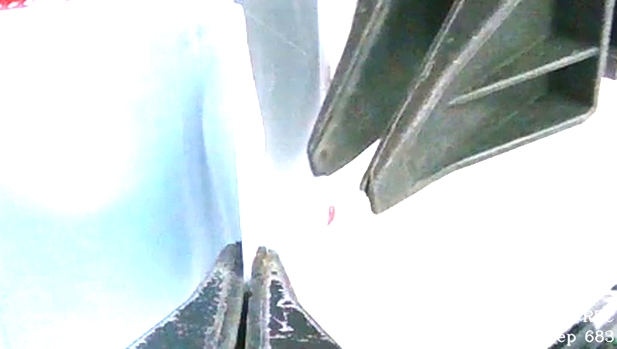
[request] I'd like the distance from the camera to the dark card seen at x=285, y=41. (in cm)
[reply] Roughly 18.7 cm
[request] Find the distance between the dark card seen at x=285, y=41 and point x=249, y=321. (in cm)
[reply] Roughly 10.7 cm
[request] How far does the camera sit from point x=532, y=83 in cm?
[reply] Roughly 20.0 cm
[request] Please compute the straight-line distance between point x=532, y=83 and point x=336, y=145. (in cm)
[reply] Roughly 6.2 cm
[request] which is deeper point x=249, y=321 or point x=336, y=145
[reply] Point x=336, y=145
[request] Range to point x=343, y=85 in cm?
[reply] Roughly 19.4 cm
